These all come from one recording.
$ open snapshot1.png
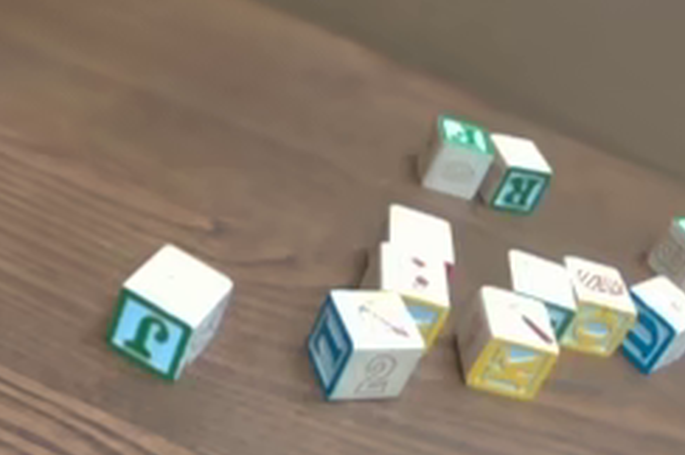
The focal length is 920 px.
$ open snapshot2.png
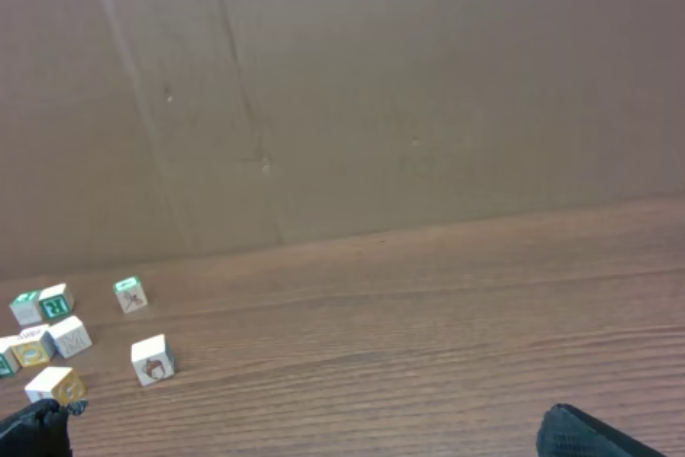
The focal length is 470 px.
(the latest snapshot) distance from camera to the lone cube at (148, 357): 41.7cm.
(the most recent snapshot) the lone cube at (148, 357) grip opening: 3.6cm.
